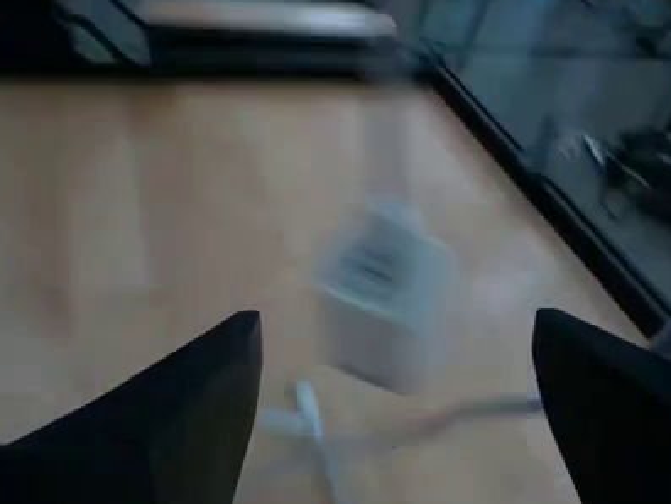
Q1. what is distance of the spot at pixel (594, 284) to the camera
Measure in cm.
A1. around 37.4 cm

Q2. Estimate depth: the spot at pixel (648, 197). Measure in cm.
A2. around 214.7 cm

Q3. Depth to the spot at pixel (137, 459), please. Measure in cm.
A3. around 5.8 cm

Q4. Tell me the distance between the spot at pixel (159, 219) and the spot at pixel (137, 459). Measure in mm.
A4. around 293 mm

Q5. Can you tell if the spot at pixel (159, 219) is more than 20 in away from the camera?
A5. nope

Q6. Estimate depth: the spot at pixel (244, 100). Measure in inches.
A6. around 17.5 in

